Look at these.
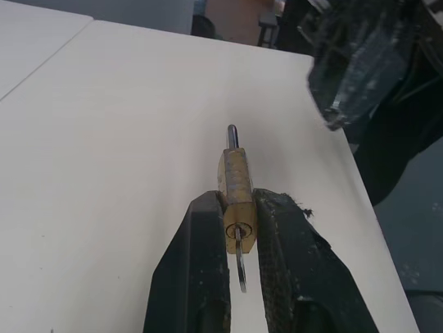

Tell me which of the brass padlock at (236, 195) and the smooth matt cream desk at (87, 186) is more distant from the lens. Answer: the smooth matt cream desk
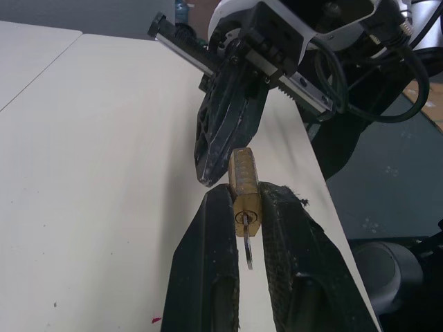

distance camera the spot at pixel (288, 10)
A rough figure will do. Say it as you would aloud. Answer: one hundred thirty-eight millimetres
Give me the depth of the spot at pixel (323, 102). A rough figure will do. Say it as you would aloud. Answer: one hundred sixty-three millimetres
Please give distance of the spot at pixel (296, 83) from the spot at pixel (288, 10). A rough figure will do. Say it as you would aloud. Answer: thirty-seven millimetres
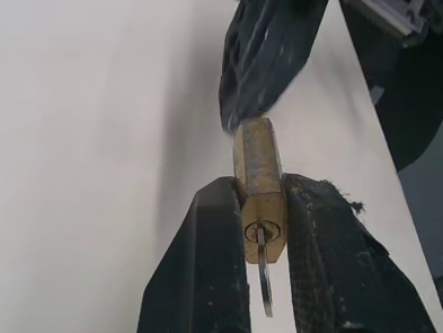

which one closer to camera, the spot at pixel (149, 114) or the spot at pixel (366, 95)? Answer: the spot at pixel (149, 114)
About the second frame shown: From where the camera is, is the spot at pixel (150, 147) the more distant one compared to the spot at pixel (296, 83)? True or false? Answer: true
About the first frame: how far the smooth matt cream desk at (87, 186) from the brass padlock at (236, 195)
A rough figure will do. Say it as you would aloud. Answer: two hundred one millimetres
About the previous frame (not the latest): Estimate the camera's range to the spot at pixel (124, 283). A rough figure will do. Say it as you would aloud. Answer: one hundred ninety-nine millimetres
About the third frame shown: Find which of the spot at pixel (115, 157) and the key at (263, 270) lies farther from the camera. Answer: the spot at pixel (115, 157)
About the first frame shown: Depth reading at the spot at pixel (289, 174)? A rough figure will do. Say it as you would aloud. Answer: three hundred fourteen millimetres
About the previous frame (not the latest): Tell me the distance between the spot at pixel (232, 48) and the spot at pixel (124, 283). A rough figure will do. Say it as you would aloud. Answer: one hundred seventy-six millimetres
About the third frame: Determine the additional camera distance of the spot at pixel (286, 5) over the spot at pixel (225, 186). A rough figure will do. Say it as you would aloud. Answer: sixty-six millimetres
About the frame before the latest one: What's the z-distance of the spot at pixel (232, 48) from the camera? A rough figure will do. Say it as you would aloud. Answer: one hundred fifty-one millimetres
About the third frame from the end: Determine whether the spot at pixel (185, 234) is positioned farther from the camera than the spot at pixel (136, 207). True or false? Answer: false
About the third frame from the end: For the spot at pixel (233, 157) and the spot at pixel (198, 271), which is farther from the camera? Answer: the spot at pixel (233, 157)
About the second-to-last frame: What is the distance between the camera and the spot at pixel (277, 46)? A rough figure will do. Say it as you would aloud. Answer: one hundred forty-one millimetres
